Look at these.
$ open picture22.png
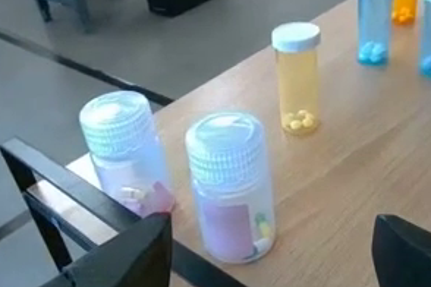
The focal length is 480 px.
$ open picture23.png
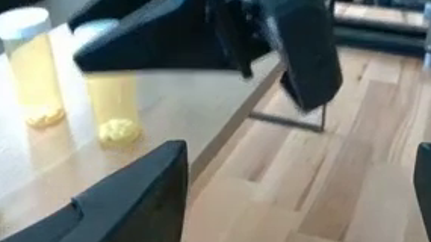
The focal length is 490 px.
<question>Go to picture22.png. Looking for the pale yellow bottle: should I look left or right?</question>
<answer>right</answer>
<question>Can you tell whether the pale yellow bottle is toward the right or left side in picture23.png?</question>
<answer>left</answer>
